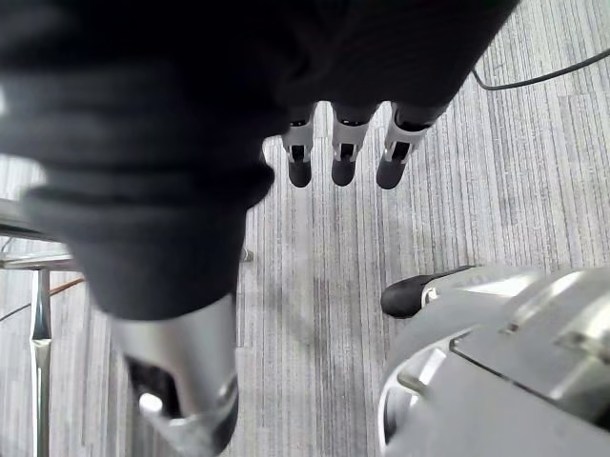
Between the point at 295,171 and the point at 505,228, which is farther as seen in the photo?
the point at 505,228

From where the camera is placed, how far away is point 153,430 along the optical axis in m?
0.644

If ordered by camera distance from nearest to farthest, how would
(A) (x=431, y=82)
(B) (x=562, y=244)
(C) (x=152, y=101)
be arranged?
1. (C) (x=152, y=101)
2. (A) (x=431, y=82)
3. (B) (x=562, y=244)

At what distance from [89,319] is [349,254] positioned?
67.9cm

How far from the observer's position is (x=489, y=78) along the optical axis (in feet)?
1.721

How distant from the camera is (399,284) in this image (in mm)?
516

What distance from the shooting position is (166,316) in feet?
0.217

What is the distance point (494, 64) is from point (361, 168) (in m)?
0.296

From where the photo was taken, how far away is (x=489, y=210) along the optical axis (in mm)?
519

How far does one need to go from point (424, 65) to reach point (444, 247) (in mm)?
524

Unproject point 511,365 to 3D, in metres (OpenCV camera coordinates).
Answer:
(0.099, 0.058, 0.133)

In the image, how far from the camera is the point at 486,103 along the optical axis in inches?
20.96

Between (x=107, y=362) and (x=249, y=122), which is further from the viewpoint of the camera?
(x=107, y=362)

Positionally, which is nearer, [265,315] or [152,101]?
[152,101]

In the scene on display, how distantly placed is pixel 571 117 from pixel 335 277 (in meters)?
0.502

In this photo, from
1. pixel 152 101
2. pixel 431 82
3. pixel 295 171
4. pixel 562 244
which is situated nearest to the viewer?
pixel 152 101

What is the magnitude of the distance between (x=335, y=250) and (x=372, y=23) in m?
0.538

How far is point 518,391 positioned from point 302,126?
0.497ft

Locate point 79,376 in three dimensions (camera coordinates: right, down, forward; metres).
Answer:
(-0.549, 0.347, 0.726)

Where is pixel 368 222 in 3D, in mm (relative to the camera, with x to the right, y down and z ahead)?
(141, -34, 574)

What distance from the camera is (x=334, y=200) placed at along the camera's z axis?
0.598 metres

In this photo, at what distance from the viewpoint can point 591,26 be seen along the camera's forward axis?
0.490 metres

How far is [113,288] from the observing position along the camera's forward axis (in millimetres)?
62
